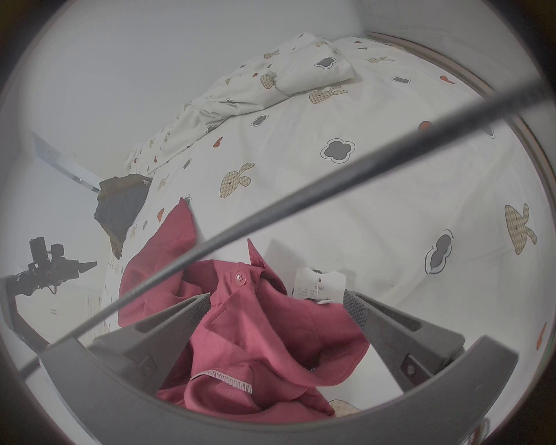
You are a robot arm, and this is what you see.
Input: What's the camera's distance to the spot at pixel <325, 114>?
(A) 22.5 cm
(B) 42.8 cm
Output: (A)
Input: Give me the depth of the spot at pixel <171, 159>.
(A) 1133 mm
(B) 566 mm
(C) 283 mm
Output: (B)
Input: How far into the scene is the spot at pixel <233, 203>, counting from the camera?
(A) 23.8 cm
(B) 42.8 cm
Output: (A)
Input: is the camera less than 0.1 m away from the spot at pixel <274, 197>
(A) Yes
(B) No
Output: (B)
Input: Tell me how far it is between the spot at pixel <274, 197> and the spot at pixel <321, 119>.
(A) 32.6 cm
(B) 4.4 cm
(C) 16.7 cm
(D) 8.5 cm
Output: (C)
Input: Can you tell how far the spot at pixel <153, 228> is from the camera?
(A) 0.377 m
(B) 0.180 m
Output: (A)
